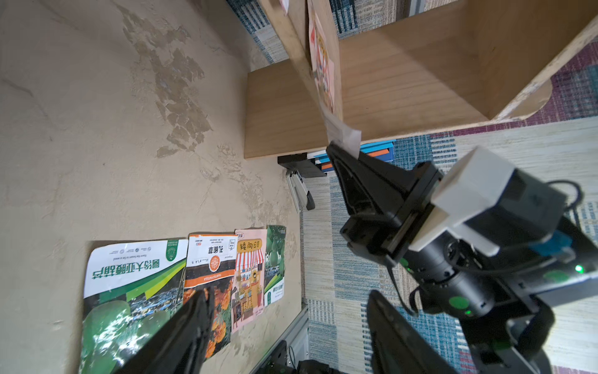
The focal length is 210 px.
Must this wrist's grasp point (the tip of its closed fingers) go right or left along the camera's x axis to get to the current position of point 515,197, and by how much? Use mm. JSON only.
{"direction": "right", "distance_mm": 116}

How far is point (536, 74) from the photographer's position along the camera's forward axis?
205mm

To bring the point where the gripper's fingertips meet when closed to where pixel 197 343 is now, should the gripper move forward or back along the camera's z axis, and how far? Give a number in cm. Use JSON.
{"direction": "back", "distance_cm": 1.9}

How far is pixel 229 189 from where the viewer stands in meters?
0.403

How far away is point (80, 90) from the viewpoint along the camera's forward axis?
0.208 metres

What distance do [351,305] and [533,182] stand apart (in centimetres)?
70.3

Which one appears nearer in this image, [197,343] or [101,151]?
[197,343]

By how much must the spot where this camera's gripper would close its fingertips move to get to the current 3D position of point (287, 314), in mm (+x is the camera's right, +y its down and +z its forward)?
(-6, 298, 492)

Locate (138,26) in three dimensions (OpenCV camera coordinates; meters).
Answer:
(-0.193, -0.185, 0.266)

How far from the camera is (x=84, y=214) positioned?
0.203 meters

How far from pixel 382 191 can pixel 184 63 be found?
340mm

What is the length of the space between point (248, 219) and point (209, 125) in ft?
0.647

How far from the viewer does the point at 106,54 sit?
23.1cm

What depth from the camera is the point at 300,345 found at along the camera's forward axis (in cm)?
64.9

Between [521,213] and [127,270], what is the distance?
33.0cm

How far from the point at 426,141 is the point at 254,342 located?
0.714 meters

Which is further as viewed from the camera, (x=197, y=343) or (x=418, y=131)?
(x=418, y=131)

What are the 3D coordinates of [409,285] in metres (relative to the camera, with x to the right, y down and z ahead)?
(0.364, 0.296, 0.633)

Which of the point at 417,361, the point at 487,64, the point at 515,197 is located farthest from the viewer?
the point at 487,64

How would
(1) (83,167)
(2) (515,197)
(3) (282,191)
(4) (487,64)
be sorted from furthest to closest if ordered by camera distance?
(3) (282,191) > (4) (487,64) > (1) (83,167) > (2) (515,197)

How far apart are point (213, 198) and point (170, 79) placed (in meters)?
0.181

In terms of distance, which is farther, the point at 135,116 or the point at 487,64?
the point at 487,64

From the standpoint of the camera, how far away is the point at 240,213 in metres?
0.431

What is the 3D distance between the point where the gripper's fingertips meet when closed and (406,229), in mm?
132

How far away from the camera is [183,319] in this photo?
7.3cm

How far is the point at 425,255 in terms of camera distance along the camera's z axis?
18.8cm

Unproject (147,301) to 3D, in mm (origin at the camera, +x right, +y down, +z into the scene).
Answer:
(-168, 133, 248)
